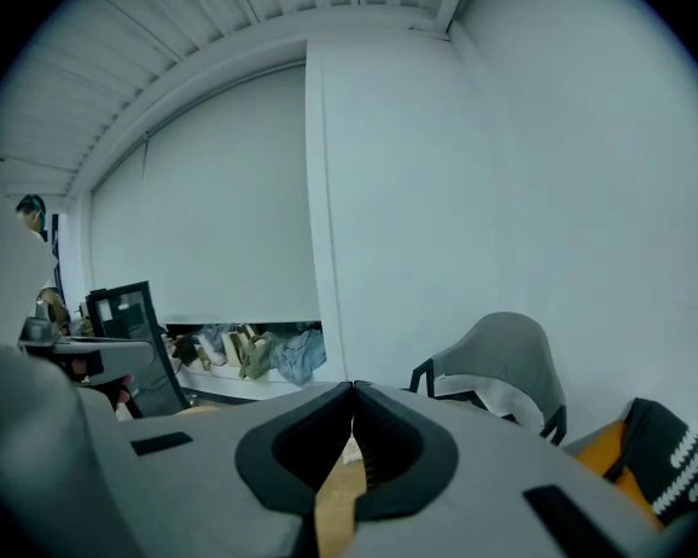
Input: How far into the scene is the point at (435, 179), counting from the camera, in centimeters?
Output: 83.6 cm
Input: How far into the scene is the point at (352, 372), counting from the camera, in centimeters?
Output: 99.7 cm
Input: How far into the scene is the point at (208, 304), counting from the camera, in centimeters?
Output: 120.7 cm
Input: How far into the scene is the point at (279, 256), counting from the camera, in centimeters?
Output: 112.4 cm
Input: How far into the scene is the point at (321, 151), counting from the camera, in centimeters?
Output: 85.4 cm
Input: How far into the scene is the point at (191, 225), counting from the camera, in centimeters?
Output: 112.4 cm
